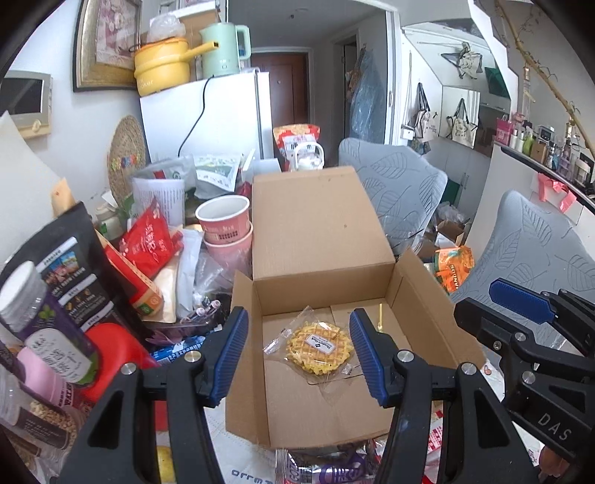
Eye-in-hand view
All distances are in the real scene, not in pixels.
pixel x=227, y=156–pixel x=349, y=63 distance - 250.9cm
closest between pixel x=447, y=210 and pixel x=247, y=256 - pixel x=247, y=256
pixel x=452, y=290 distance to camera - 111.6cm
distance from camera to pixel x=349, y=63 - 201.1cm
